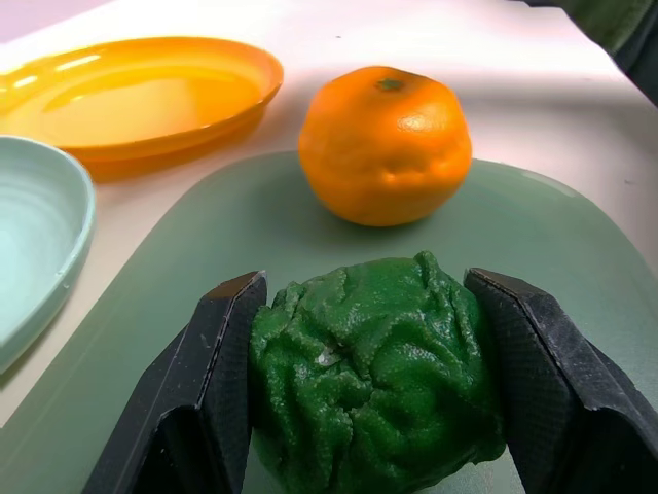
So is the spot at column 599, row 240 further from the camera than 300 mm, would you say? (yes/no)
no
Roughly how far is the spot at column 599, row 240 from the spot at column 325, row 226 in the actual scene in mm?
131 mm
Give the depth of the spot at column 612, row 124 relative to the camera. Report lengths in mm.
274 mm
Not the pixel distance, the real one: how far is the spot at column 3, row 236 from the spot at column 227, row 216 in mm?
109 mm
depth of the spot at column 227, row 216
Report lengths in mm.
209 mm
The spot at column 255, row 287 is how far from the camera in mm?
94 mm
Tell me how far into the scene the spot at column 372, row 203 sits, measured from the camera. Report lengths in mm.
171 mm
